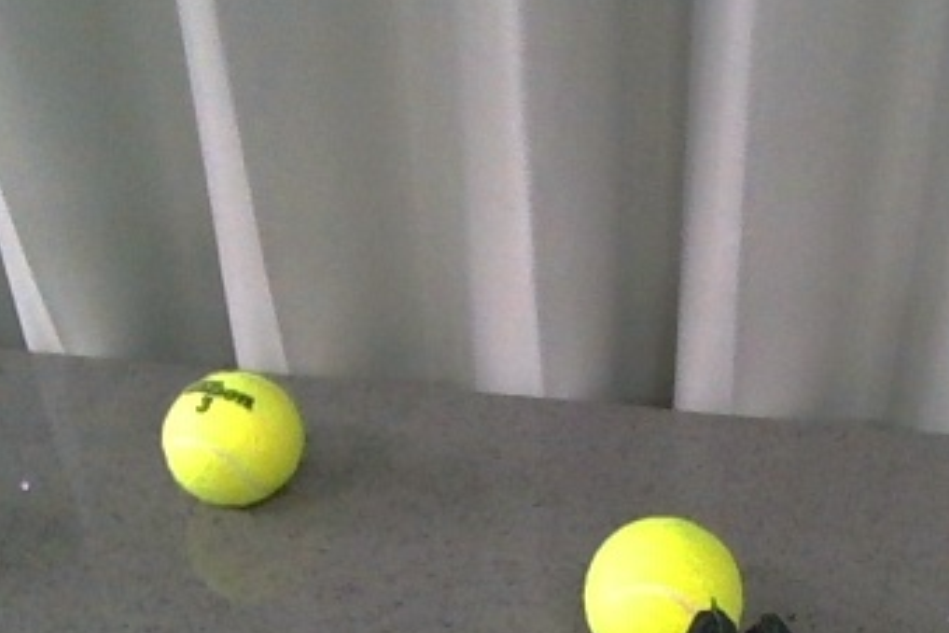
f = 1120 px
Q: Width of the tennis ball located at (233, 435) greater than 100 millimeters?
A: no
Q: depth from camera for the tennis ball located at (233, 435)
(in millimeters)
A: 552 millimeters
